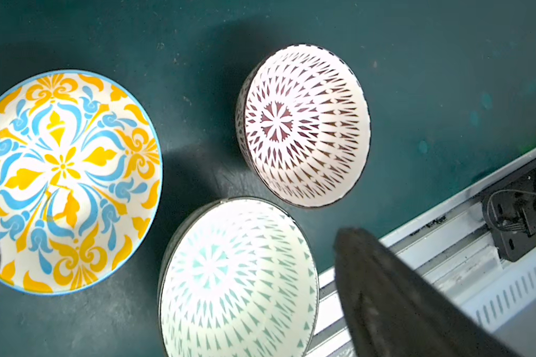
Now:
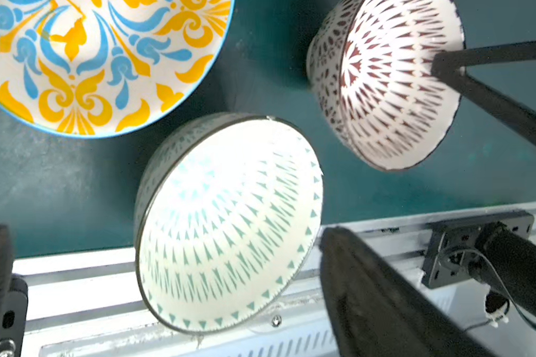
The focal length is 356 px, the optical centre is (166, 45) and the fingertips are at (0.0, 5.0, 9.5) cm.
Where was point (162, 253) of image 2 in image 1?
[205, 345]
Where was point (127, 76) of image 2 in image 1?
[113, 220]
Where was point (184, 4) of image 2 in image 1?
[132, 149]
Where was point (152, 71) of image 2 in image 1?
[127, 208]
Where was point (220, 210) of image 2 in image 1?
[244, 284]
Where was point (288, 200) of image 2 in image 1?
[287, 252]
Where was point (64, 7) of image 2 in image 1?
[56, 191]
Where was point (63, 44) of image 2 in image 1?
[64, 217]
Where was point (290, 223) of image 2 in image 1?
[296, 271]
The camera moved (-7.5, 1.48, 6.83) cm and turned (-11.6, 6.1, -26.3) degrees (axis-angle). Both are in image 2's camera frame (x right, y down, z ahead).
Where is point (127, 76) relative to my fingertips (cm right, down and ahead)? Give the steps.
In image 1: (113, 220)
Lens distortion: small
Corrected for the turn = (113, 220) rotated by (11.6, -6.1, 26.3) degrees = (25, 96)
Parallax in x = 25 - 127 = -102 px
Pixels from centre = 25 - 166 = -141 px
Depth = (focal length * move right - pixels from centre * move ahead) / parallax = (356 * (-7.5) - (-141) * 6.83) / (-102) = (-2670 - (-963.03)) / (-102) = -1706.97 / (-102) = 16.7 cm
Right of the camera = (x - centre x) * depth / focal length = (127 - 166) * 16.7 / 356 = -1.8 cm
Down from the camera = (y - centre y) * depth / focal length = (76 - 45) * 16.7 / 356 = 1.5 cm
From the fingertips = (right, down, depth) - fingertips = (-1.8, 1.5, 16.7) - (0.0, 5.0, 9.5) = (-1.8, -3.5, 7.2) cm
Would the fingertips close on that exact spot? no
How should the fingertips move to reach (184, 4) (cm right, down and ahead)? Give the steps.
In image 1: (132, 149)
Lens distortion: small
Corrected for the turn = (132, 149) rotated by (11.6, -6.1, 26.3) degrees = (70, 44)
Parallax in x = 70 - 184 = -114 px
Pixels from centre = 70 - 166 = -96 px
Depth = (focal length * move right - pixels from centre * move ahead) / parallax = (356 * (-7.5) - (-96) * 6.83) / (-114) = (-2670 - (-655.68)) / (-114) = -2014.32 / (-114) = 17.7 cm
Right of the camera = (x - centre x) * depth / focal length = (184 - 166) * 17.7 / 356 = 0.9 cm
Down from the camera = (y - centre y) * depth / focal length = (4 - 45) * 17.7 / 356 = -2.0 cm
From the fingertips = (right, down, depth) - fingertips = (0.9, -2.0, 17.7) - (0.0, 5.0, 9.5) = (0.9, -7.0, 8.2) cm
Would the fingertips close on that exact spot? no
